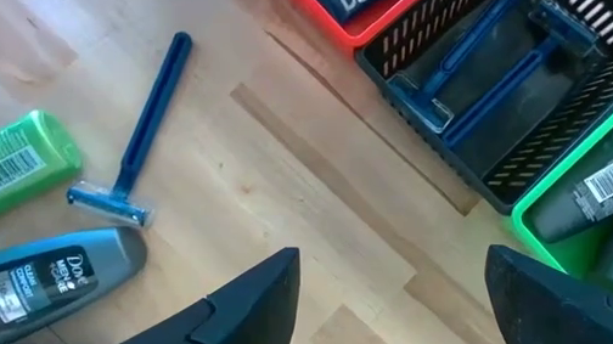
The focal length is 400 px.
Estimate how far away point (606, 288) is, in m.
0.214
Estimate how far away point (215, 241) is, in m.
0.232
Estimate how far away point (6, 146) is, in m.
0.202
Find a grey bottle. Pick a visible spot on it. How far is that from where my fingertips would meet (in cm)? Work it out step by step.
Where the fingertips would meet: pixel (403, 268), depth: about 10.9 cm
Grey bottle: pixel (50, 282), depth: about 19.5 cm
Forward = object depth - fingertip depth = 19.5 - 10.9 = 8.6 cm
Right of the fingertips: about -16.7 cm
Down from the fingertips: about 2.2 cm
Straight-line distance = sqrt(forward^2 + right^2 + down^2) = sqrt(8.6^2 + (-16.7)^2 + 2.2^2) = 18.9 cm
